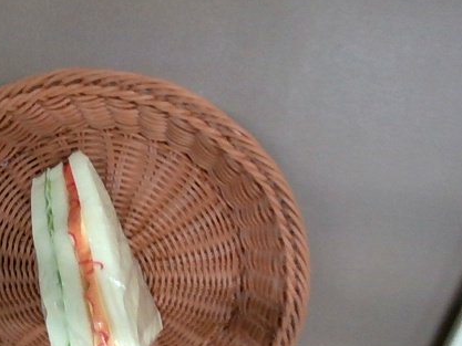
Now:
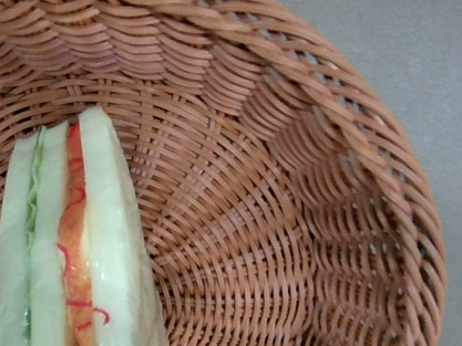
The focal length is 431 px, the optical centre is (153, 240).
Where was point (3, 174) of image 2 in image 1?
[27, 201]
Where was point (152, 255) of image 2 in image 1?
[128, 236]
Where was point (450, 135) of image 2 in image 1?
[303, 129]
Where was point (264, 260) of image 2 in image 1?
[201, 227]
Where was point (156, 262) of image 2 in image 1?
[132, 240]
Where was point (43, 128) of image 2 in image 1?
[48, 169]
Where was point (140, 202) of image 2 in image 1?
[115, 204]
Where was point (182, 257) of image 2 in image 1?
[147, 234]
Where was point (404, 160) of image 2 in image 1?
[255, 152]
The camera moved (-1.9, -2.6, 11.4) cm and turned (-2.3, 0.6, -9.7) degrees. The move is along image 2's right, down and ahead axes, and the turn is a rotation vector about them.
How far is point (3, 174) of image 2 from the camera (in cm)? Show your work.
Same point in image 1: (27, 201)
Lens distortion: small
With the camera's turn undone = (27, 201) rotated by (2.3, -0.6, 9.7) degrees = (31, 162)
Disparity in x = 31 - 3 = 28 px
Pixels from centre = 31 - 153 = -122 px
Depth = (focal length * move right - pixels from centre * move ahead) / disparity = (431 * (-1.9) - (-122) * 11.4) / 28 = (-818.9 - (-1390.8)) / 28 = 571.9 / 28 = 20.4 cm
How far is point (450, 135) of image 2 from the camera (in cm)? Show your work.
Same point in image 1: (303, 129)
Lens distortion: small
With the camera's turn undone = (303, 129) rotated by (2.3, -0.6, 9.7) degrees = (318, 138)
Disparity in x = 318 - 450 = -132 px
Pixels from centre = 318 - 153 = 165 px
Depth = (focal length * move right - pixels from centre * move ahead) / disparity = (431 * (-1.9) - 165 * 11.4) / (-132) = (-818.9 - 1881) / (-132) = -2699.9 / (-132) = 20.5 cm
